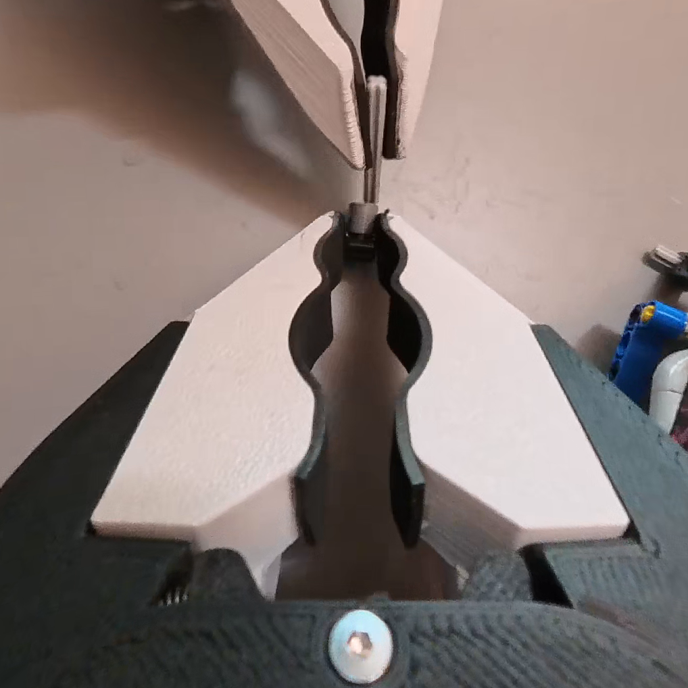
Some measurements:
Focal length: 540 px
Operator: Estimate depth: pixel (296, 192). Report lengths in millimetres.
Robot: It's about 152 millimetres away.
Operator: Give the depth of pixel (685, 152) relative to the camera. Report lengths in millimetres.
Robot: Estimated at 167 millimetres.
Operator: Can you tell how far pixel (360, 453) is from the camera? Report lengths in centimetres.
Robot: About 14.6 centimetres.
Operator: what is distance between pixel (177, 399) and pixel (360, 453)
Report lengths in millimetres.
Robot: 73 millimetres or so.
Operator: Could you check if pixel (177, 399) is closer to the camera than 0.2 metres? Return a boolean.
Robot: True
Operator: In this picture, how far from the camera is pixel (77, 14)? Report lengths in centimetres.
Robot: I'd say 15.0 centimetres.
